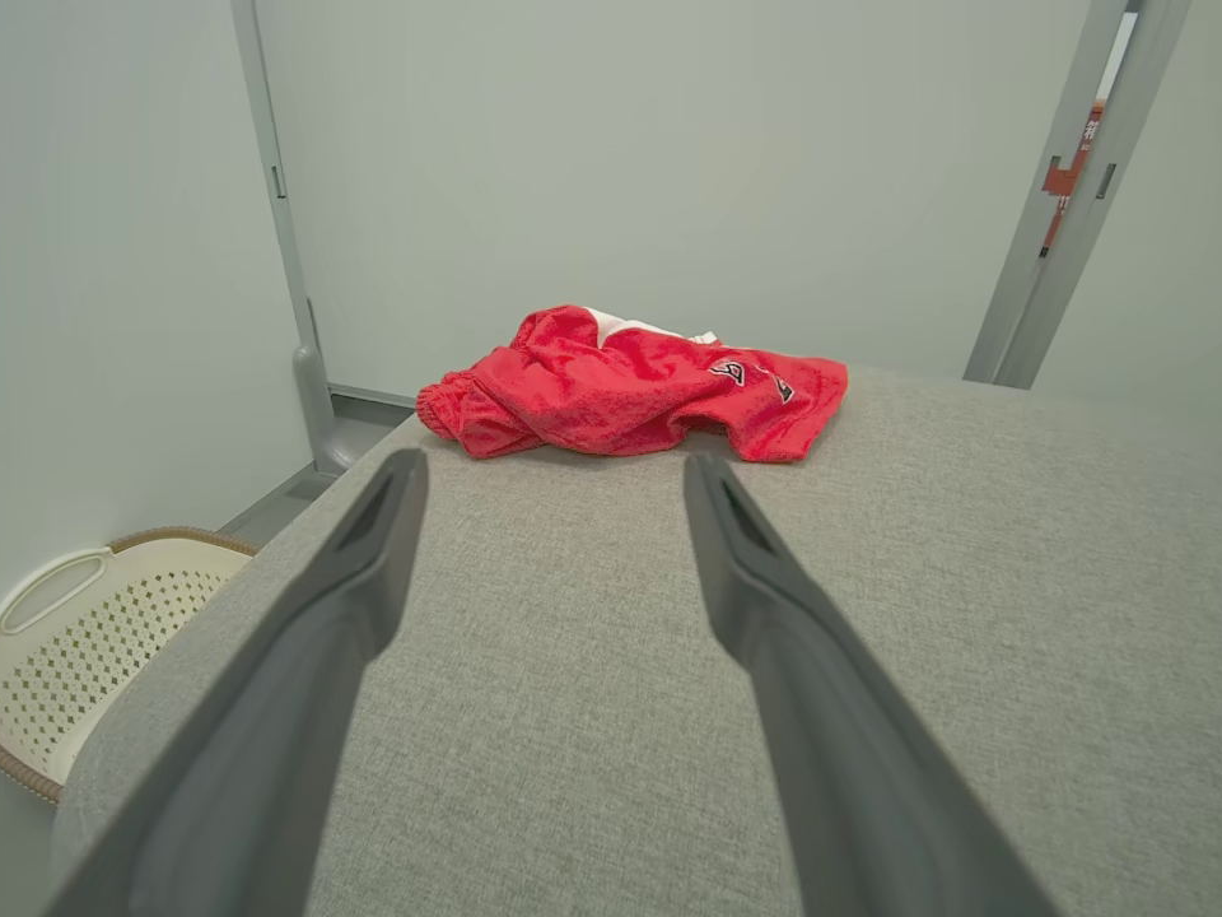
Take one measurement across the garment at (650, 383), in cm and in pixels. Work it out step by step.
Real span ≈ 25.7 cm
Edge pixels: (442, 380), (846, 386)
Span in the image = √((846 - 442)² + (386 - 380)²) = 404 px
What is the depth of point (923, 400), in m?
0.42
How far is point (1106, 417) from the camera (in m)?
0.41
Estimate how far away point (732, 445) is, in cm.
36.5
